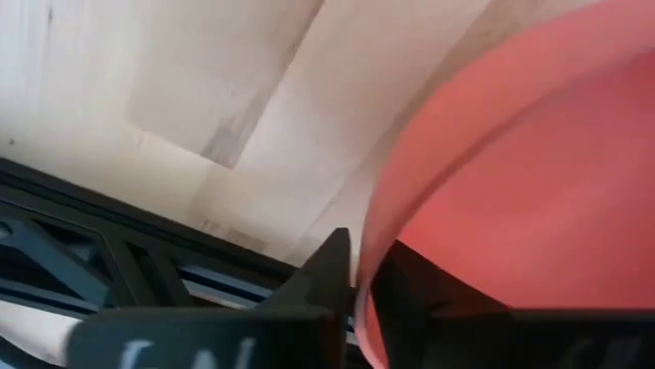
Range to the point at <290, 105>? [m]
0.131 meters
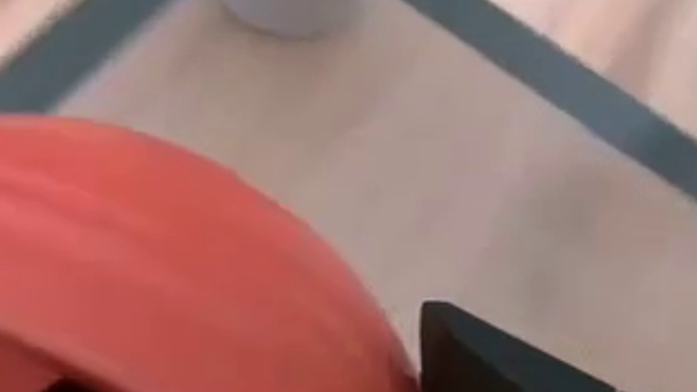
Range to the point at <1, 144>? [m]
0.087 meters
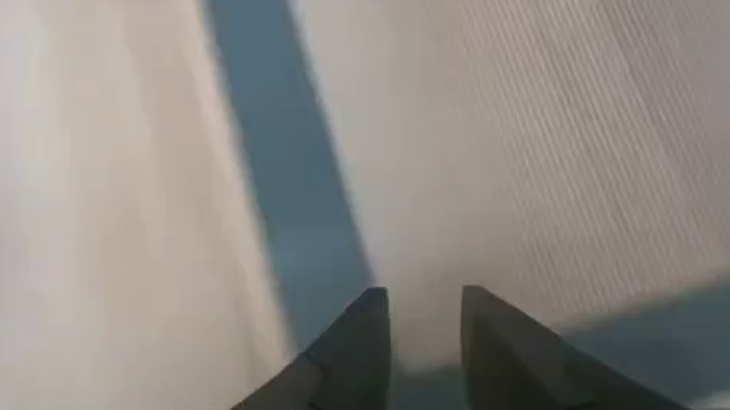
Range to the point at <409, 87>? [m]
0.144 meters
